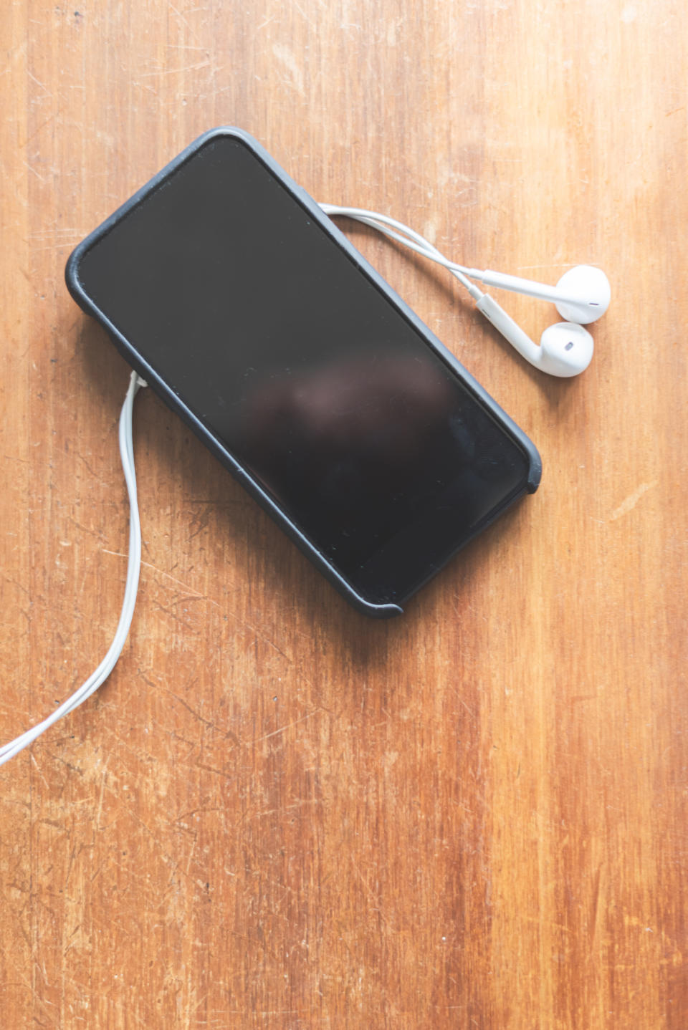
[request] Would you mind estimating how wide the black phone case is in cm? Use a full sentence.
[reply] The real-world width of the black phone case is close to 7.0 cm.
[request] Is the smartphone more than 4 cm in width?
[reply] Yes.
[request] The earbud stem seen at (520,286): how wide in cm? Use a full sentence.
[reply] The earbud stem seen at (520,286) is approximately 0.4 cm in width.
[request] Among the smartphone and the earbud stem seen at (520,286), which one is larger lengthwise? Use a full sentence.
[reply] For the smartphone versus the earbud stem seen at (520,286), the larger object is the smartphone.
[request] Now find how far the earbud stem seen at (520,286) is from the black phone case seen at (221,448). I need it in cm. Use a full sentence.
[reply] A string stretched from the black phone case seen at (221,448) to the earbud stem seen at (520,286) would measure 9.8 cm.
[request] Tell me the actual length of the black phone case. I need it in cm. Use a full sentence.
[reply] A ruler laid along the black phone case would read about 13.8 cm.
